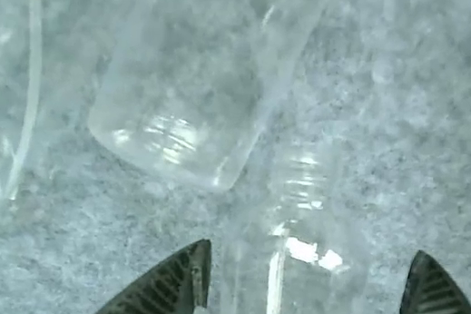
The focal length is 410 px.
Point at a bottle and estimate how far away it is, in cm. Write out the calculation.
Pixel: (295, 265)
Endpoints: (222, 264), (366, 276)
Size in the image = sqrt((366 - 222)**2 + (276 - 264)**2) = 144 px
Actual size ~ 5.0 cm
Distance = focal length * actual size / size in the image = 410 * 5.0 / 144 = 14.2 cm
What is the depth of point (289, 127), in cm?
12.9
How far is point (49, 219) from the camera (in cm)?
13.4
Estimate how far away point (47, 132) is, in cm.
12.8
